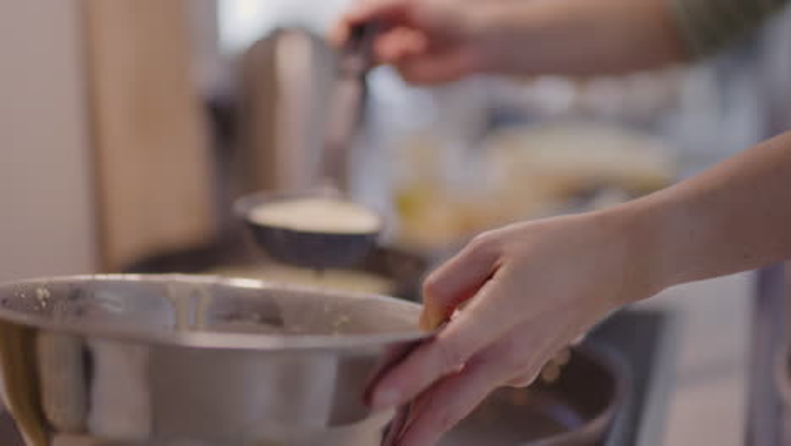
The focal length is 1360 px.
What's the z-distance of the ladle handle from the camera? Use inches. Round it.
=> 43 in
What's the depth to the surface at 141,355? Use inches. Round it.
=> 22 in
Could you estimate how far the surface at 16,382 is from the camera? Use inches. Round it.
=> 23 in
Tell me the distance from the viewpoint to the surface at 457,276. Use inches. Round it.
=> 24 in
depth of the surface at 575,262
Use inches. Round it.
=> 24 in
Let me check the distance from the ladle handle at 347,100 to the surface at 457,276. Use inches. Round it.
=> 19 in
